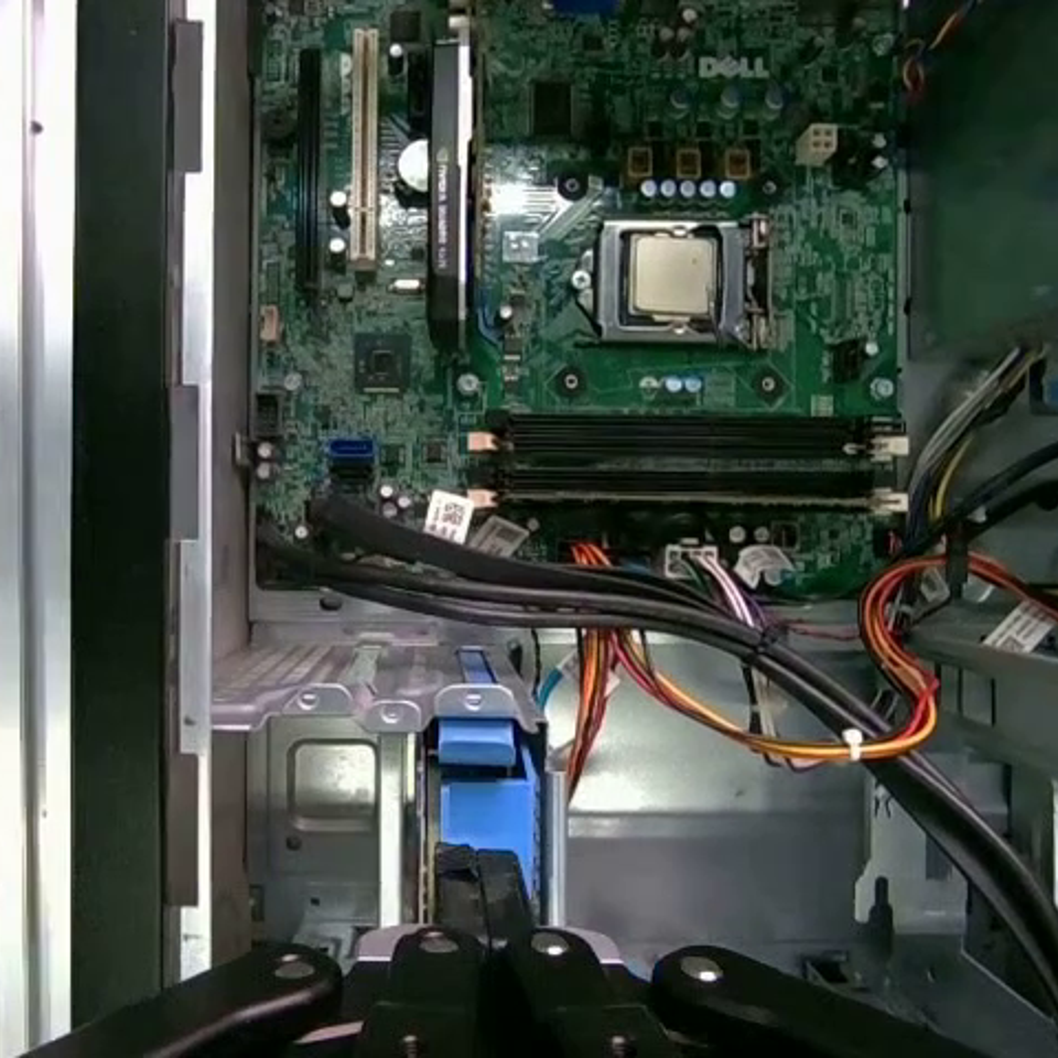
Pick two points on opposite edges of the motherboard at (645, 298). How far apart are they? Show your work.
Actual size ~ 24.5 cm
Endpoints: (256, 298), (900, 298)
Size in pixels = 900 - 256 = 644 px
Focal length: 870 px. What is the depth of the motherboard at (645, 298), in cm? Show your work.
Depth = focal length * actual size / size in pixels = 870 * 24.5 / 644 = 33.1 cm
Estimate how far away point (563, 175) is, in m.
0.33
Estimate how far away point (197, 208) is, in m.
0.18
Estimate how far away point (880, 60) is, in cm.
32.8
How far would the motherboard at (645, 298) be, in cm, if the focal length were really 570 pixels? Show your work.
Depth = focal length * actual size / size in pixels = 570 * 24.5 / 644 = 21.7 cm
